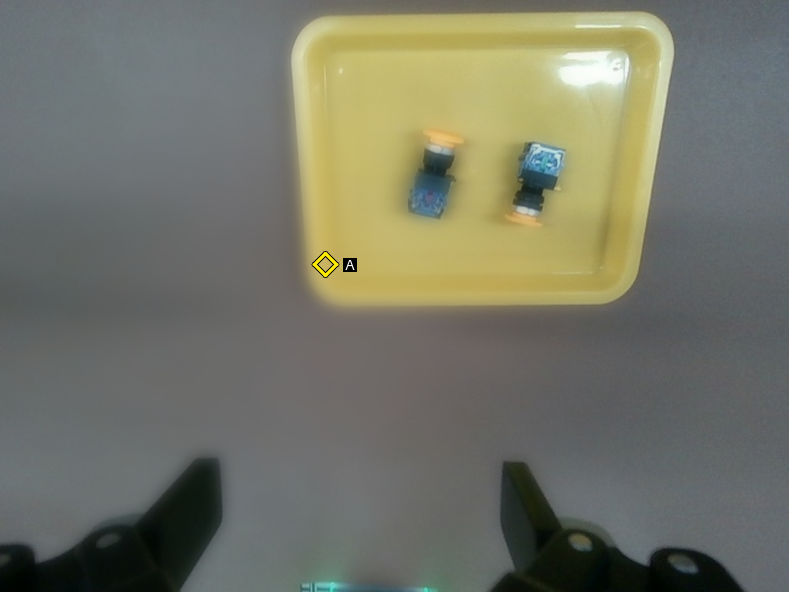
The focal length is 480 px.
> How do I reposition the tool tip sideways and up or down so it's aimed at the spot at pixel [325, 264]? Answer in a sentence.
To line the gripper up with the spot at pixel [325, 264], it should move 0.061 meters left and 0.056 meters up.
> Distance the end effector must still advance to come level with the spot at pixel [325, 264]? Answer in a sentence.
The axial distance from the jaws to the spot at pixel [325, 264] is 0.337 meters.
